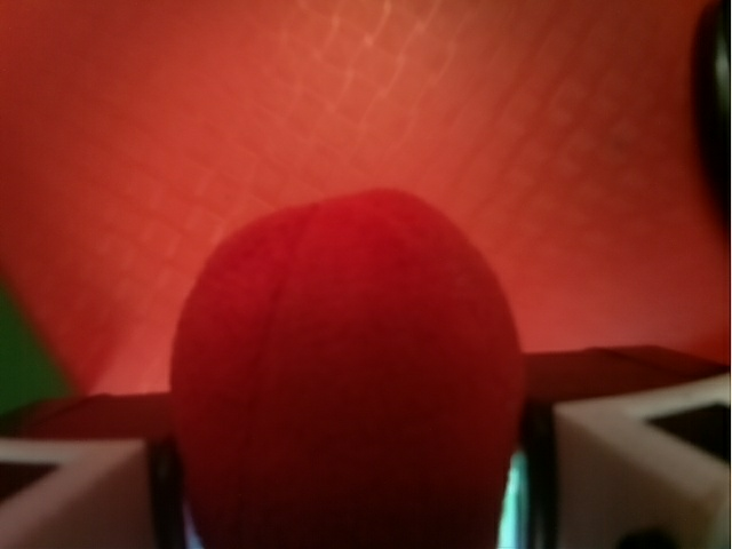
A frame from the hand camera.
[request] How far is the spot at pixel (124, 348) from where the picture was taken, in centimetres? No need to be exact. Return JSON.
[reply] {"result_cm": 10}
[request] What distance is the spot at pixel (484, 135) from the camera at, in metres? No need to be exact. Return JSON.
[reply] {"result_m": 0.09}
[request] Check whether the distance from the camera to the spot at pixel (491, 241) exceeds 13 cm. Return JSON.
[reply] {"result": false}
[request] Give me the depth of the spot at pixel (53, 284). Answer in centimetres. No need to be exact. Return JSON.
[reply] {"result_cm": 10}
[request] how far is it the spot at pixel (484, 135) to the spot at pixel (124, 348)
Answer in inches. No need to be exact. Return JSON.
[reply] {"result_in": 4}
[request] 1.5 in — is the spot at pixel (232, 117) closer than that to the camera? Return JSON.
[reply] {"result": false}
